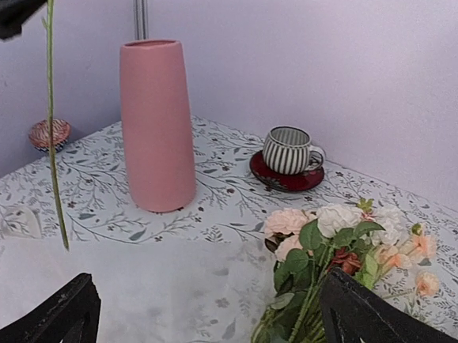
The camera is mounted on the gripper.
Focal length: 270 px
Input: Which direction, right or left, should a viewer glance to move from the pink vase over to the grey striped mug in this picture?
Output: right
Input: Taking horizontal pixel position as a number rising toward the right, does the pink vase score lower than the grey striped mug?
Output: yes
